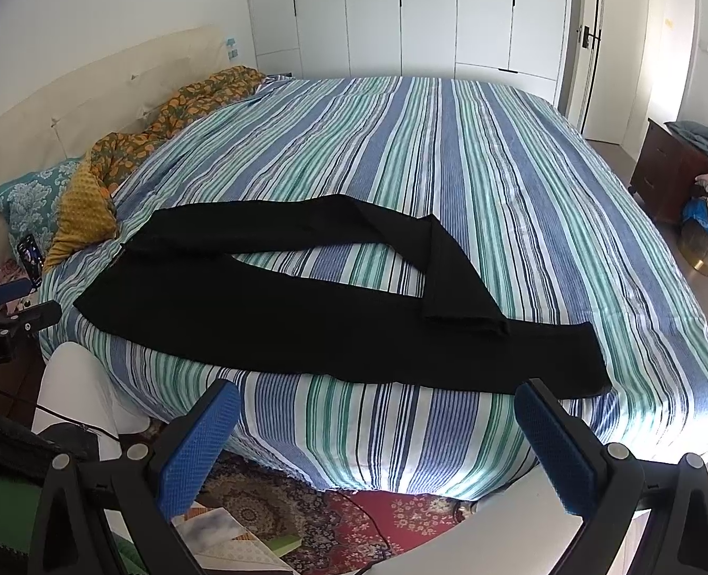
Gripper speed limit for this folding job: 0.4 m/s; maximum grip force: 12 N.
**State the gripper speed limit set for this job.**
The gripper speed limit is 0.4 m/s.

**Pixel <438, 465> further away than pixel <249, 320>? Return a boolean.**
False

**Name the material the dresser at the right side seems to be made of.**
Dark wood

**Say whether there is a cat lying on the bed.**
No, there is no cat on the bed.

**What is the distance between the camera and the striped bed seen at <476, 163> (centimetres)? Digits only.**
75.8

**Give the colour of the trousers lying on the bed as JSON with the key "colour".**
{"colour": "black"}

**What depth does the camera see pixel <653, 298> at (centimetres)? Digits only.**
41.9

